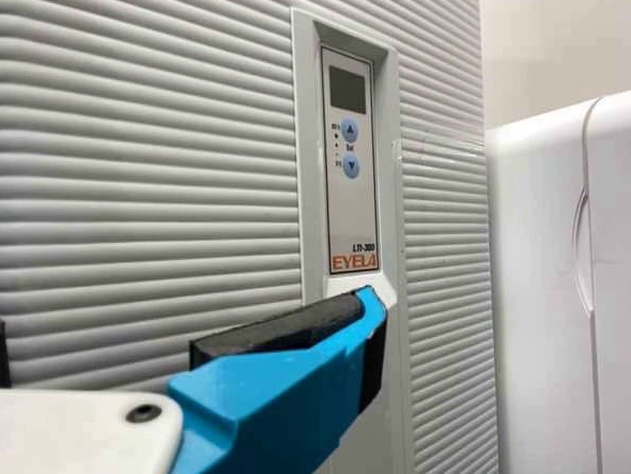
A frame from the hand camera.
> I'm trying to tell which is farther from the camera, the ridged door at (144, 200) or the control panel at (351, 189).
The control panel.
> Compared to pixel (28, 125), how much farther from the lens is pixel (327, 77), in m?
0.089 meters.
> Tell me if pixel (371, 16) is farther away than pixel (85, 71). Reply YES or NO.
YES.
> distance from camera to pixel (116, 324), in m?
0.166 meters.
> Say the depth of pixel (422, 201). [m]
0.286 meters.
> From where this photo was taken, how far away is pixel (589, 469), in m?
0.300 meters.
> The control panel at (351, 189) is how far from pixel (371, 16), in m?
0.092 meters.
